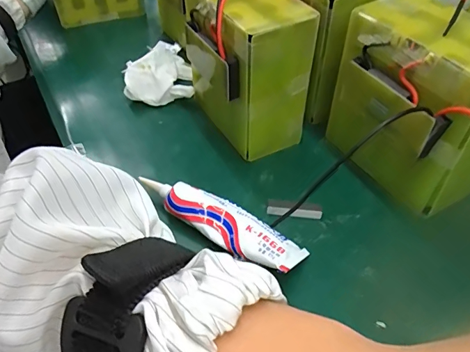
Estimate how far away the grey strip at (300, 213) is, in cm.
40.1
